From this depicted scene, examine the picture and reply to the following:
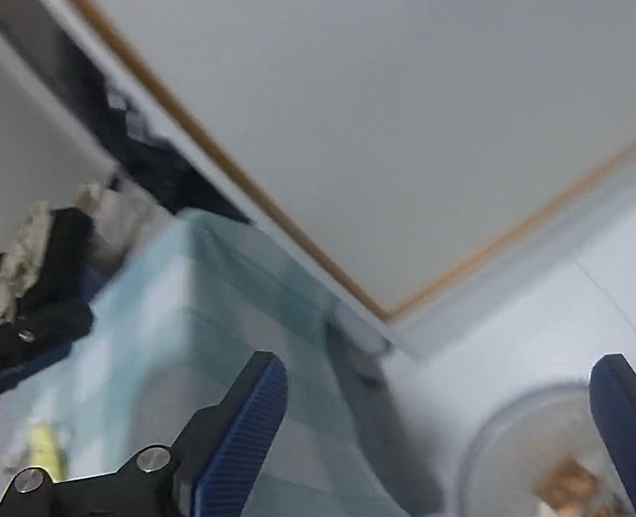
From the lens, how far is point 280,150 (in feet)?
1.562

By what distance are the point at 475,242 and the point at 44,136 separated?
240.2 cm

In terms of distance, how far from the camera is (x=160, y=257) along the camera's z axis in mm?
516

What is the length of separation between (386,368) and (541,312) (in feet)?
0.894

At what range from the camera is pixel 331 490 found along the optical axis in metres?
0.397

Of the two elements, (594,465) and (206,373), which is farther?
(594,465)

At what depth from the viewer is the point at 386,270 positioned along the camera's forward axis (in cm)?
61.2

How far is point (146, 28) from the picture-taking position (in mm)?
374

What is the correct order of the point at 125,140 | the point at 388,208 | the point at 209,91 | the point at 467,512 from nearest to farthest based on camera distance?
the point at 467,512 < the point at 209,91 < the point at 388,208 < the point at 125,140

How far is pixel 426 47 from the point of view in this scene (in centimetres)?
42.9

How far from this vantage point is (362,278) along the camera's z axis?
611 mm

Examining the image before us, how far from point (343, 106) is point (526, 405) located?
32.9 centimetres

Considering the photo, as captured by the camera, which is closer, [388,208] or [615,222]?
[388,208]

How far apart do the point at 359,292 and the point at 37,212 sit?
143.4 centimetres

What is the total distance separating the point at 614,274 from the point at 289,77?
1.718ft

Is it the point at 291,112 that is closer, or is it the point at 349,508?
the point at 349,508

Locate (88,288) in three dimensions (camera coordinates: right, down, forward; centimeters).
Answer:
(-83.7, 11.5, 159.7)

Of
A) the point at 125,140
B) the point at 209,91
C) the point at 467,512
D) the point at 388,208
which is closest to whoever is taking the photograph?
the point at 467,512

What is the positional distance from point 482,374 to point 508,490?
9.54 inches

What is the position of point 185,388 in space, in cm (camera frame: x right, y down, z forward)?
(-10.6, 9.9, 35.6)

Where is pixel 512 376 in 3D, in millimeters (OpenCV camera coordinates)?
(269, 171, 631)

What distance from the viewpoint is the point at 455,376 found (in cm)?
69.2

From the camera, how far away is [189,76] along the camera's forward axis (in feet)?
1.351
